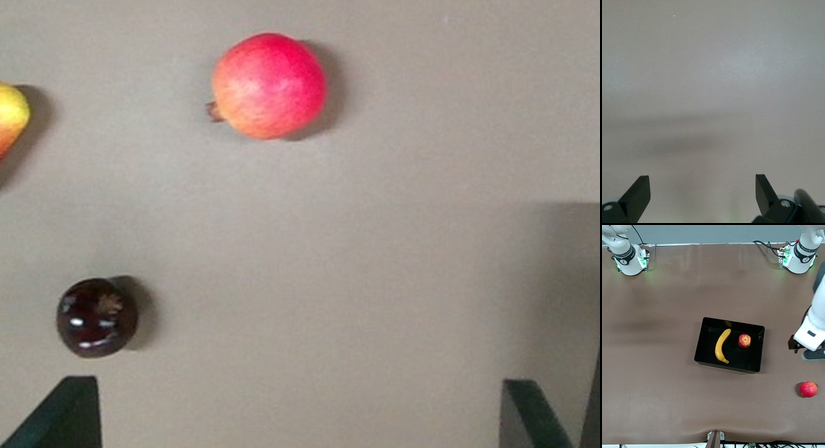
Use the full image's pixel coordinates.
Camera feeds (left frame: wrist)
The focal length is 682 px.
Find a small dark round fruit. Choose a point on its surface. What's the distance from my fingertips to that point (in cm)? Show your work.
Where the fingertips would meet: at (300, 414), depth ~ 16.4 cm
Small dark round fruit: at (97, 317), depth ~ 50.8 cm
Ahead = object depth - fingertip depth = 50.8 - 16.4 = 34.4 cm
Right of the fingertips ~ -17.3 cm
Down from the fingertips ~ 5.8 cm
Straight-line distance = sqrt(ahead**2 + right**2 + down**2) = sqrt(34.4**2 + (-17.3)**2 + 5.8**2) = 38.9 cm
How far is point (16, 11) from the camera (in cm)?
57.4
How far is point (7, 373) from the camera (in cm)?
57.9
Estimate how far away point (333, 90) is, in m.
0.518
